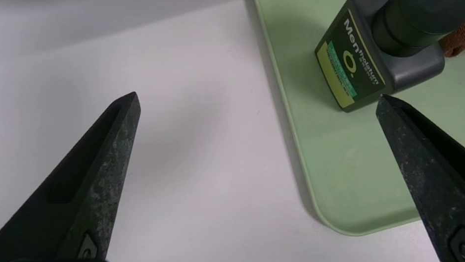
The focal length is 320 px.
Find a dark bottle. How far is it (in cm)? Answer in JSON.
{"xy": [377, 51], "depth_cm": 17.9}
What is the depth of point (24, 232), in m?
0.066
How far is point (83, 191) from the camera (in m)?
0.076
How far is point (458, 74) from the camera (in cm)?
27.7
